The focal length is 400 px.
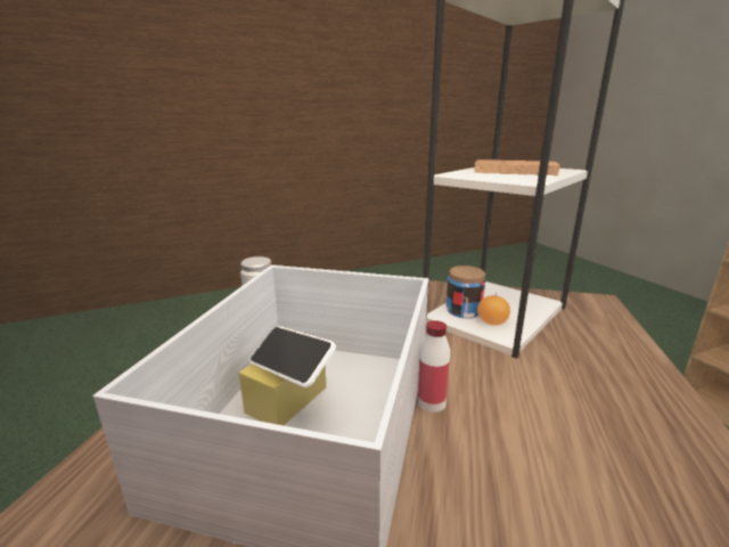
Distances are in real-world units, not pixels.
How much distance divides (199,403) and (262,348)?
11.6cm

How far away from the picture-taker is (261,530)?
42.1 cm

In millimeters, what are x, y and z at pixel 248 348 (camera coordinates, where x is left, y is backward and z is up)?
(202, -702, -130)

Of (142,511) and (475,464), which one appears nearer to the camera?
(142,511)

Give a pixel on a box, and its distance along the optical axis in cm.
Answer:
(514, 168), 80.2 cm

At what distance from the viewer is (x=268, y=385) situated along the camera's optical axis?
57.2cm

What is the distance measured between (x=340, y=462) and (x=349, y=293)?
1.339ft

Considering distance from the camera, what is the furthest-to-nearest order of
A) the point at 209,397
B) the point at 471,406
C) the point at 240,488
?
the point at 471,406, the point at 209,397, the point at 240,488

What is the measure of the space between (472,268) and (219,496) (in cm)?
67.7

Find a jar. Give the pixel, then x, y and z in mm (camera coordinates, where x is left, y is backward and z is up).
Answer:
(465,291), at (-217, -866, -38)

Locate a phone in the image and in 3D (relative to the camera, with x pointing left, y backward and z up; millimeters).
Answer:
(293, 354), at (102, -577, -117)

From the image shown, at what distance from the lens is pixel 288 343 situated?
60.0 cm

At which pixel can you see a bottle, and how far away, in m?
[434, 368], 0.606 m

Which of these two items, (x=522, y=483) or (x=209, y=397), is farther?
(x=209, y=397)

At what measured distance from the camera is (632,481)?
51.2cm

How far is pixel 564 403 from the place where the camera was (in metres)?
0.651

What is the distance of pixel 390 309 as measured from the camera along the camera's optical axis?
0.736 meters

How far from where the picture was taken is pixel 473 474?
0.523m

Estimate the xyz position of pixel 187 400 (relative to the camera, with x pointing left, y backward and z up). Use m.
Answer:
(0.242, -0.549, -0.173)

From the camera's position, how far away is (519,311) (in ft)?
2.430

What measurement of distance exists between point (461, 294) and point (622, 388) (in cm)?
33.1
